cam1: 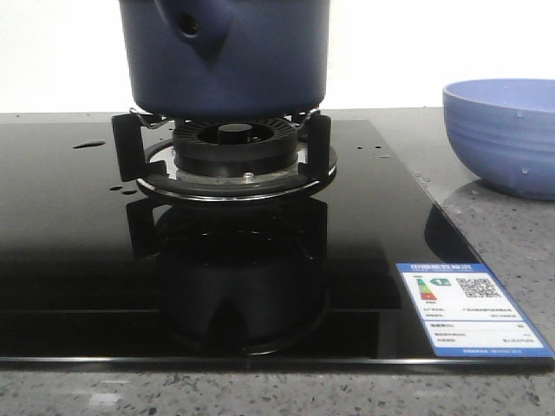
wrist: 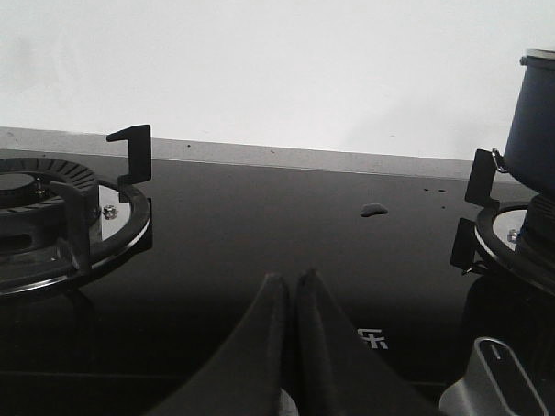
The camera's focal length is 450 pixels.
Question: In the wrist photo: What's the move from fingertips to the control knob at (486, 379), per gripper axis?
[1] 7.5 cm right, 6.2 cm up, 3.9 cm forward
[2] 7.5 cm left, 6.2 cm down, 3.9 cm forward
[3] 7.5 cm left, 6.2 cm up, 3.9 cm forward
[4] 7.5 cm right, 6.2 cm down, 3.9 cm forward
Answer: [4] 7.5 cm right, 6.2 cm down, 3.9 cm forward

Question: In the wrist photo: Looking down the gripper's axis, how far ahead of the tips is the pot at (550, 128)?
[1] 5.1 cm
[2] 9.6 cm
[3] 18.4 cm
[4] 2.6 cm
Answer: [3] 18.4 cm

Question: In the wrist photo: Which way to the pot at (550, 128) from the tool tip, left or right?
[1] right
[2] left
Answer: [1] right

